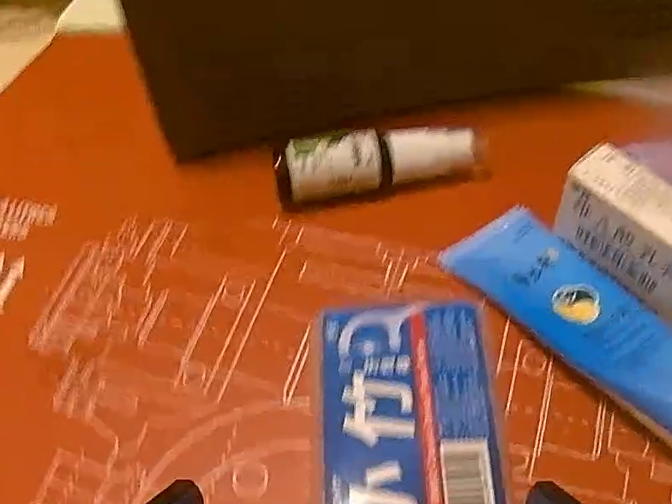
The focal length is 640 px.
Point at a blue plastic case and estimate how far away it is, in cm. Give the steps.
Location: (412, 440)
Edges: (321, 448), (503, 439)
Apparent span = sqrt((503 - 321)^2 + (448 - 439)^2) = 182 px
Physical span ≈ 5.0 cm
Depth = focal length * physical span / apparent span = 640 * 5.0 / 182 = 17.6 cm
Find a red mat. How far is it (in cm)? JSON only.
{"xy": [39, 350], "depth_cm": 22.8}
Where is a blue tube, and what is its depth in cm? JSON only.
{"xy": [609, 341], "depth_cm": 20.9}
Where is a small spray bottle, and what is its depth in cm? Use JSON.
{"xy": [378, 163], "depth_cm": 24.9}
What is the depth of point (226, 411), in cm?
21.4
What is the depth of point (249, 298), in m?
0.238
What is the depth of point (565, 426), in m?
0.207
